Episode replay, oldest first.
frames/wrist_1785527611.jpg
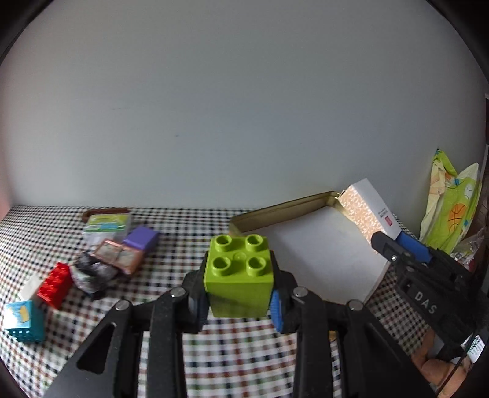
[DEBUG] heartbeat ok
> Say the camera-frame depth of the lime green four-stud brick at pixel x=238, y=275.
8.6 centimeters
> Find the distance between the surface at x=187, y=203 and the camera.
33.8 centimeters
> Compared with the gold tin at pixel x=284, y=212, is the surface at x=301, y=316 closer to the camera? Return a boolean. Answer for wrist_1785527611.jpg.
True
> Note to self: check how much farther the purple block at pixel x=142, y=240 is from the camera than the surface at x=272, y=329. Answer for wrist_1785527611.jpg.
5.4 centimeters
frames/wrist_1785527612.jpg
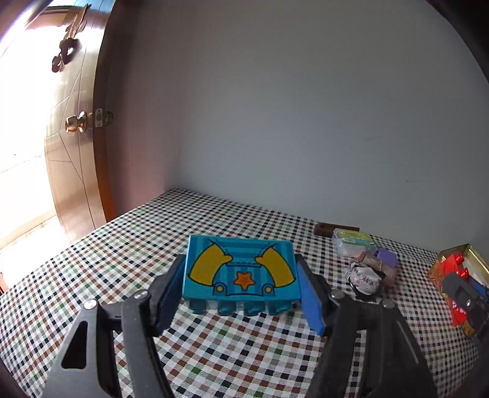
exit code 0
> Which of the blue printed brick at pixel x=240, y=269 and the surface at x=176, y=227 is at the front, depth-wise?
The blue printed brick at pixel x=240, y=269
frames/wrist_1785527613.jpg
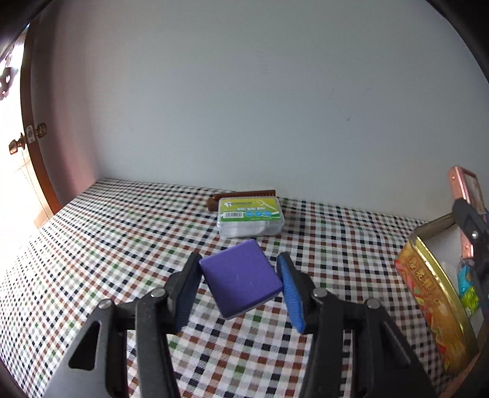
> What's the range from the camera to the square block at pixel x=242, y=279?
10.0 centimeters
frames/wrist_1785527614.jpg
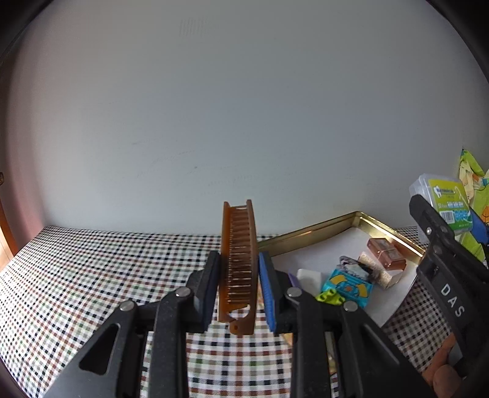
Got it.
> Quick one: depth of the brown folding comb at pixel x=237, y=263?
12.5 centimeters
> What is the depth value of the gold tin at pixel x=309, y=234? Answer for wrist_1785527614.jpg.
33.4 centimeters
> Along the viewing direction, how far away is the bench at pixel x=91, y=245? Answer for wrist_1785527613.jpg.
22.9 centimeters
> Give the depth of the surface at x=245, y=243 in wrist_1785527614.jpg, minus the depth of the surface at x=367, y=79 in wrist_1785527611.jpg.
-13.0 centimeters
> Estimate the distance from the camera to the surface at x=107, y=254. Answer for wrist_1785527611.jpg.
18.5 centimeters
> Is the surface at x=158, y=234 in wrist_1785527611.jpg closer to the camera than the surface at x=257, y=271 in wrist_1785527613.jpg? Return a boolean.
False
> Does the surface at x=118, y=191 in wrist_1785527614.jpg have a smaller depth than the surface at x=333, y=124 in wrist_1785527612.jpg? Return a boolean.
False
